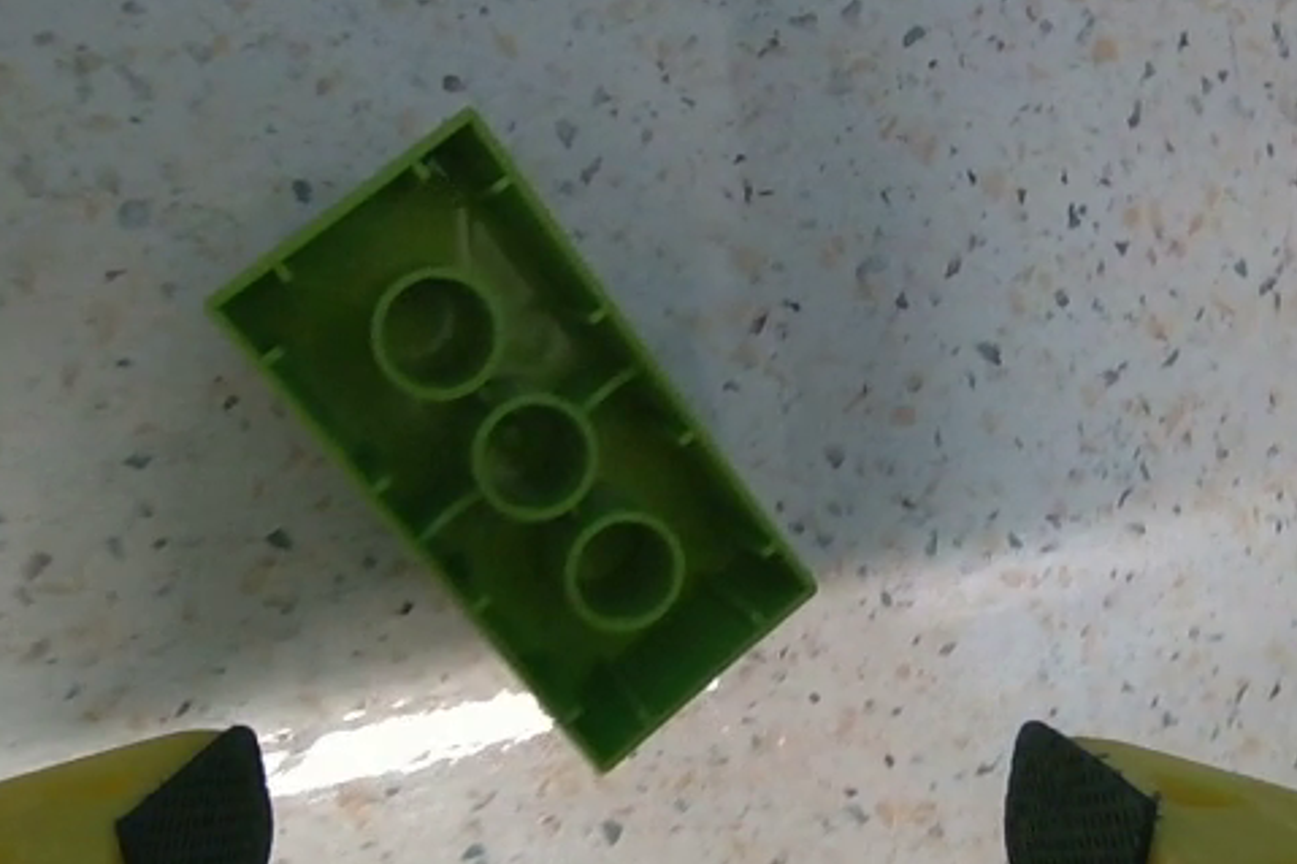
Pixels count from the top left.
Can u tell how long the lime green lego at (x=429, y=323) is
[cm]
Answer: 6.3 centimeters
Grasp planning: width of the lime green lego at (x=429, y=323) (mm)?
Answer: 31 millimeters
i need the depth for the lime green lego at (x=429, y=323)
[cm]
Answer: 10.9 centimeters
